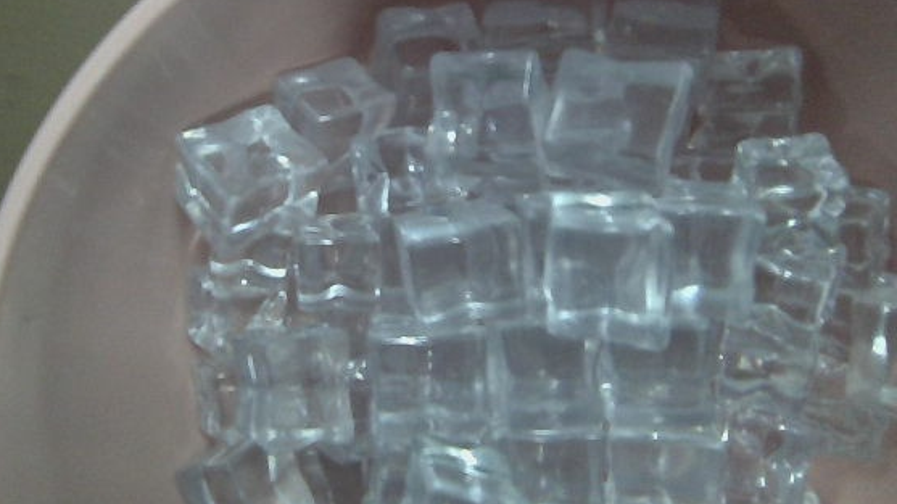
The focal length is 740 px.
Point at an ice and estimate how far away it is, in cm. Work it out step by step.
Position in the image: (619, 115)
Edges: (551, 112), (682, 128)
Size in the image = √((682 − 551)² + (128 − 112)²) = 132 px
Real size ≈ 2.6 cm
Distance from the camera = focal length × real size ÷ size in the image = 740 × 2.6 ÷ 132 = 14.6 cm
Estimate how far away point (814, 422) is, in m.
0.166
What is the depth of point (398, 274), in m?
0.158
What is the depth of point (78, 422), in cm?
14.5
